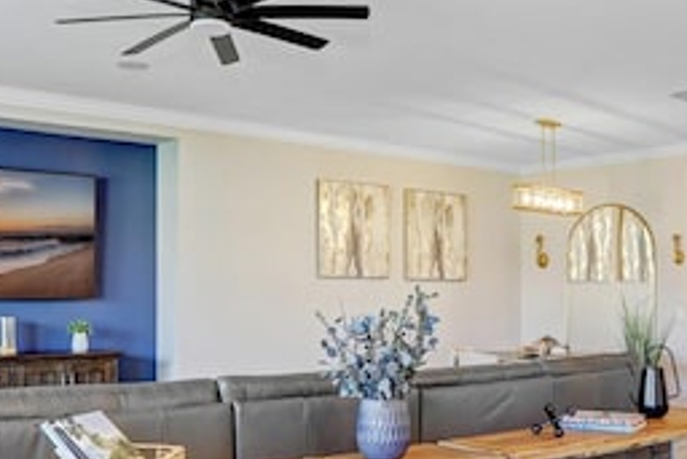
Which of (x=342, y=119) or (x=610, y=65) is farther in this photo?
(x=342, y=119)

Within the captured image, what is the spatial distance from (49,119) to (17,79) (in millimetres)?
586

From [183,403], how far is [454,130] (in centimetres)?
584

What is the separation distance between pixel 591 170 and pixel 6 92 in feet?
20.0

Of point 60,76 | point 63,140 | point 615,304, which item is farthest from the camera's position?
point 615,304

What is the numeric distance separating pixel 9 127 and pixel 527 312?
600cm

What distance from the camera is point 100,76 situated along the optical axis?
244 inches

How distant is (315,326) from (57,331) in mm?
2389

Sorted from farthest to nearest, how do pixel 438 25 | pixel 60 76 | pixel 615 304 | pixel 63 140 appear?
1. pixel 615 304
2. pixel 63 140
3. pixel 60 76
4. pixel 438 25

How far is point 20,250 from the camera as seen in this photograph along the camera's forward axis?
6868 millimetres

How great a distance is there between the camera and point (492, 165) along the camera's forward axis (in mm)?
10154

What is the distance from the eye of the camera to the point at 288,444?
3.06m

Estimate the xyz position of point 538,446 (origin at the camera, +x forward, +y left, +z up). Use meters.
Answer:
(3.14, -0.66, -0.75)

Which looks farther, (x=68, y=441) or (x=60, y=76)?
(x=60, y=76)

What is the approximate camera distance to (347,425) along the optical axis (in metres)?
3.24

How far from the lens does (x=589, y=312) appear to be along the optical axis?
9.85m

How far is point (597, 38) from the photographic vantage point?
5.49 m

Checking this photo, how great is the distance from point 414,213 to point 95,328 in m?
3.57

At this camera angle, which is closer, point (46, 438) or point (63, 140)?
point (46, 438)

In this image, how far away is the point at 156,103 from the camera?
23.2ft

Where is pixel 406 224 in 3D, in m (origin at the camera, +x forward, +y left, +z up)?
(9.32, -0.61, 0.03)

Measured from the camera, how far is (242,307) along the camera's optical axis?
7912 mm

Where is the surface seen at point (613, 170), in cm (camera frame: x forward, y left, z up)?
(978, -276, 58)
